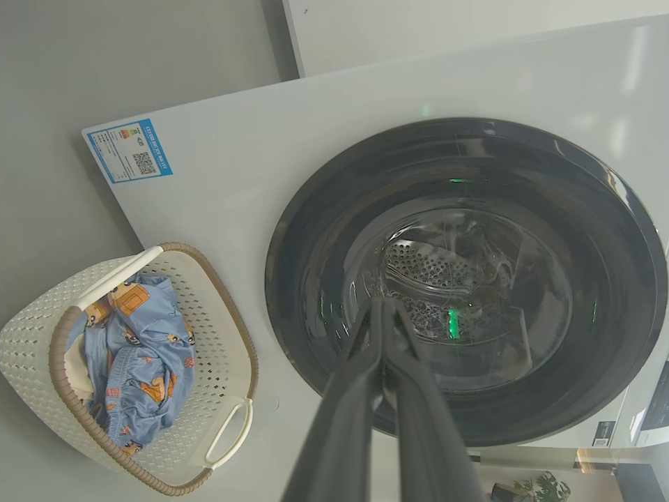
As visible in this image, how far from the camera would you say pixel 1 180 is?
1.340ft

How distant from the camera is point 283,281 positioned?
456mm

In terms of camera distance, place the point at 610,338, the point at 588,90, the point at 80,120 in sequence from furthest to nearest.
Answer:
1. the point at 80,120
2. the point at 610,338
3. the point at 588,90

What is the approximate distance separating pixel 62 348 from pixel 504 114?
0.461 meters

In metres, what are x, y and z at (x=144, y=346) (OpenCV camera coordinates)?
(-0.249, 0.126, 0.472)

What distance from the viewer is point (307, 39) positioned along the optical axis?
0.847m

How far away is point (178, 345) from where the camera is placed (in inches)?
19.88

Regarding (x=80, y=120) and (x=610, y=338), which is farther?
(x=80, y=120)

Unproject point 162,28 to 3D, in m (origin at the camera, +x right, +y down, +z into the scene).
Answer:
(-0.308, -0.399, 0.655)

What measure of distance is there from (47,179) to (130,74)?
23.7cm

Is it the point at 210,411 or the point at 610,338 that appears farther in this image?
the point at 210,411

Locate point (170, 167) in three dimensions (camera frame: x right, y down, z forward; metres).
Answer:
(-0.204, -0.104, 0.457)

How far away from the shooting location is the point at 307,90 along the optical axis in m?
0.376

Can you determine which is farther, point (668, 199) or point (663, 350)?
point (663, 350)

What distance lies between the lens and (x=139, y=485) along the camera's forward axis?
51.3 cm

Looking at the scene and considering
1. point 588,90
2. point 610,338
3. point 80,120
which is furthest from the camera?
point 80,120

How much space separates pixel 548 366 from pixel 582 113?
325mm

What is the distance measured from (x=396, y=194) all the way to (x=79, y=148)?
17.03 inches

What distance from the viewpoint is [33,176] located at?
440 millimetres

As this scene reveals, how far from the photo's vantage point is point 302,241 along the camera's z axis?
0.429 metres

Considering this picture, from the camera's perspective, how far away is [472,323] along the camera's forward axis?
19.72 inches

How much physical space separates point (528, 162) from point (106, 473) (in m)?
0.657

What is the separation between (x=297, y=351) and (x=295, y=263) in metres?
0.146
